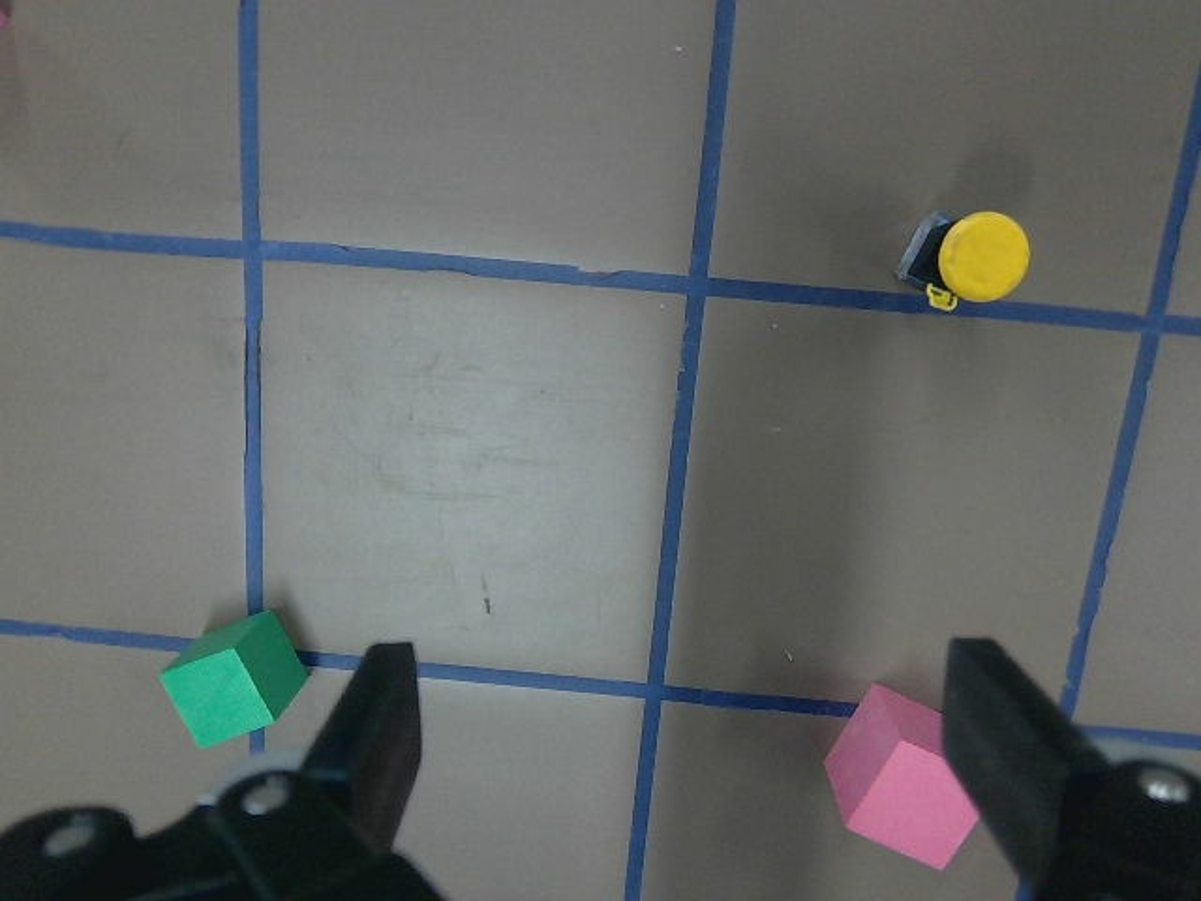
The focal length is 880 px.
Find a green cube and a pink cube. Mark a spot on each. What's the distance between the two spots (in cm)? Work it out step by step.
Green cube: at (231, 684), depth ≈ 46.9 cm
Pink cube: at (897, 793), depth ≈ 46.2 cm
Difference across the image ≈ 35.9 cm
Depth difference = 46.9 - 46.2 = 0.7 cm
Distance = √(difference across the image² + depth difference²) = √(35.9² + 0.7²) = 35.9 cm
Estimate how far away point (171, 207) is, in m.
0.458
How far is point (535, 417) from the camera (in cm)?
47.8
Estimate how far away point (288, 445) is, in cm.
48.6
